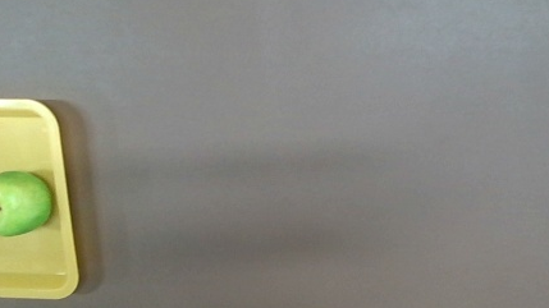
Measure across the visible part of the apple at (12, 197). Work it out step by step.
Actual size ≈ 7.8 cm
Endpoints: (5, 171), (22, 233)
Size in the image = sqrt((22 - 5)^2 + (233 - 171)^2) = 64 px
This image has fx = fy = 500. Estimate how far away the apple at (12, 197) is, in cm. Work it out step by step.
Depth = focal length * actual size / size in the image = 500 * 7.8 / 64 = 60.9 cm
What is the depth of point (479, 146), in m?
0.600
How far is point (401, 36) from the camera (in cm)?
57.5
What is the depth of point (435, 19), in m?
0.568
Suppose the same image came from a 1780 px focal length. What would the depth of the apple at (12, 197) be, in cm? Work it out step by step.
Depth = focal length * actual size / size in the image = 1780 * 7.8 / 64 = 216.9 cm
